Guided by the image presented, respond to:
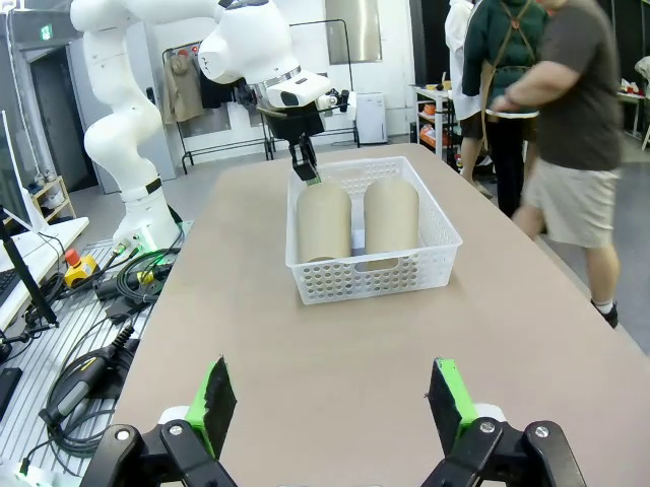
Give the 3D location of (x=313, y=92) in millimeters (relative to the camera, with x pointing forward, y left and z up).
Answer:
(482, 21, 233)

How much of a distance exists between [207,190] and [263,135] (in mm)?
1135

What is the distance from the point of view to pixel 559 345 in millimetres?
354

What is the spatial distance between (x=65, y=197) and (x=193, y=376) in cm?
333.0

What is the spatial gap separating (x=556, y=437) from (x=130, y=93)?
37.38 inches

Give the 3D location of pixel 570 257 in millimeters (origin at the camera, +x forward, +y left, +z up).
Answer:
(1855, -1426, 10)

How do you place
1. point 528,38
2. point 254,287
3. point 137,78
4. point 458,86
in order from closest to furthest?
point 254,287
point 528,38
point 458,86
point 137,78

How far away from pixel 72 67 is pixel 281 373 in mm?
3876

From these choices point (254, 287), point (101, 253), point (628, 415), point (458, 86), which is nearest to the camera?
point (628, 415)

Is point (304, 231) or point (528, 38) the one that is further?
point (528, 38)

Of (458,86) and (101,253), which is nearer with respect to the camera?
(101,253)

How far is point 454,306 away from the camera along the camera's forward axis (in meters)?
0.44

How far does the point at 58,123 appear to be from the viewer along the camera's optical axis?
3.66 m

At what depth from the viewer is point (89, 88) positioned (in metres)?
2.80

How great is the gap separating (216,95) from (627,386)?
397.7 centimetres

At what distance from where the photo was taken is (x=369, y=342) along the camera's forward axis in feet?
1.33

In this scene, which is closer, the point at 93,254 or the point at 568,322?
the point at 568,322

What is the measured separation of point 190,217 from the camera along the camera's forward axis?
8.862ft

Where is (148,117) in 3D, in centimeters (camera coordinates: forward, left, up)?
(79.4, 44.3, 35.0)

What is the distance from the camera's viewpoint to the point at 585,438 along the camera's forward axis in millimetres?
254

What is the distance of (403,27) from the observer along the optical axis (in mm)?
3428

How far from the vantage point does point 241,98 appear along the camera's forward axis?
3.58 metres

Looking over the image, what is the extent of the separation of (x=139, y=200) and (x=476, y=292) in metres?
0.79
